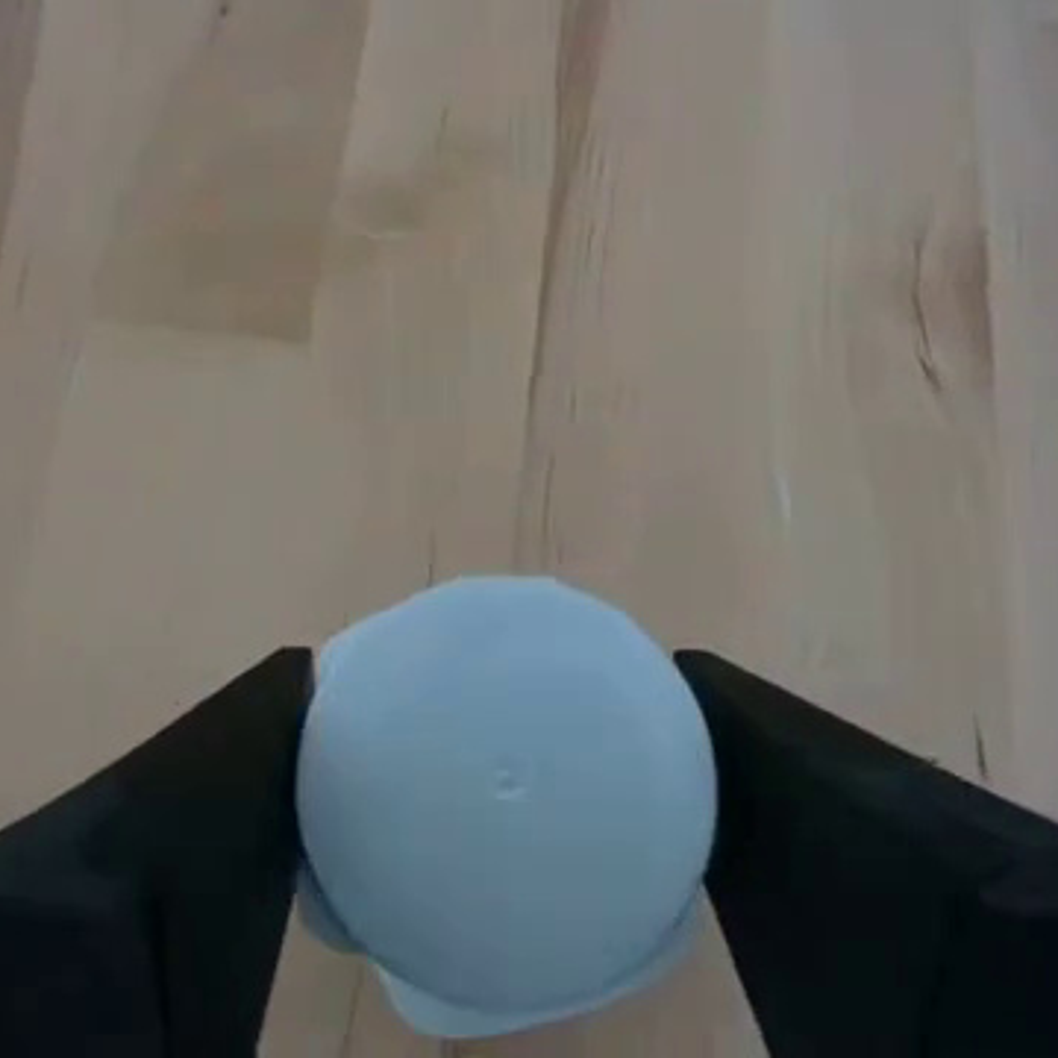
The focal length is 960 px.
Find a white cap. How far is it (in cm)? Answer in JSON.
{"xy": [504, 759], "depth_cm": 8.6}
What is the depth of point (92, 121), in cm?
21.2
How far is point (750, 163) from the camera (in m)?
0.206
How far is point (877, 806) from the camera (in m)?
0.069
